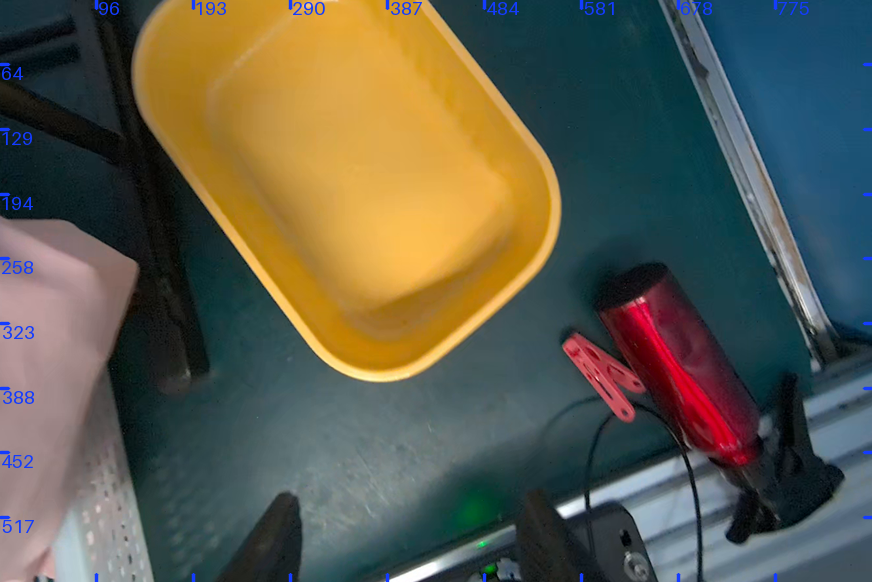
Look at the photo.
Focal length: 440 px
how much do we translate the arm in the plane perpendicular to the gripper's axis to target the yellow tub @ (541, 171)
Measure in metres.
Right: 0.080 m, then up: 0.023 m.
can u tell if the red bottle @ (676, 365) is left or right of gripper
Right.
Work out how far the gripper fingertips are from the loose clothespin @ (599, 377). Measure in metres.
0.251 m.
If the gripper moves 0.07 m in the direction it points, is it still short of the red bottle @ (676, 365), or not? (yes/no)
Yes.
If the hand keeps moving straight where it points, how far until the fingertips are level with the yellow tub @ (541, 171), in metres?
0.190 m.
